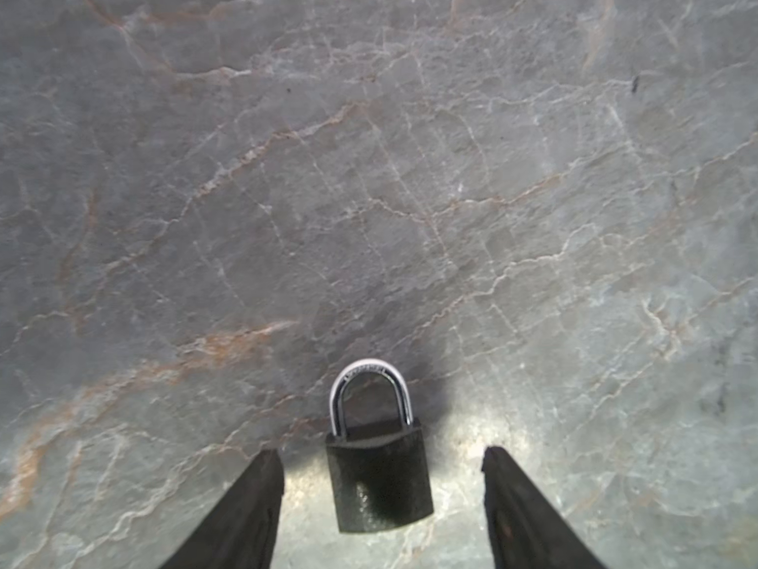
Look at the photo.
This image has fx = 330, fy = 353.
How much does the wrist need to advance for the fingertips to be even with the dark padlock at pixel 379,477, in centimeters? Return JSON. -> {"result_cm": 0.6}
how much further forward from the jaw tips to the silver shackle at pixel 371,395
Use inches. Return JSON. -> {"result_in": 1.0}
